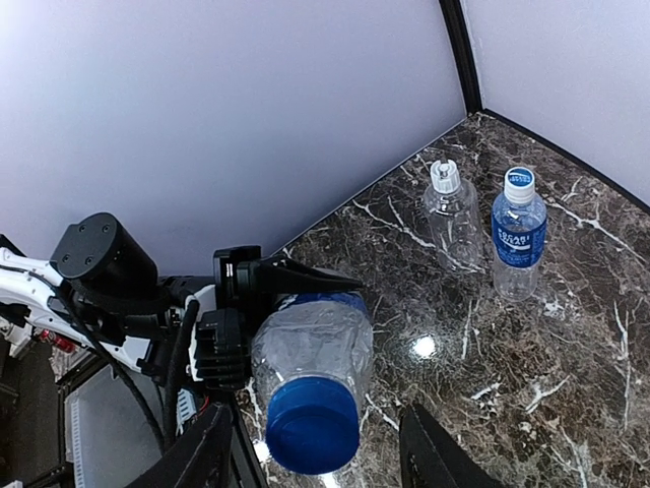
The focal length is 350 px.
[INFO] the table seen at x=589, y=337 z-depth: 33.8 cm
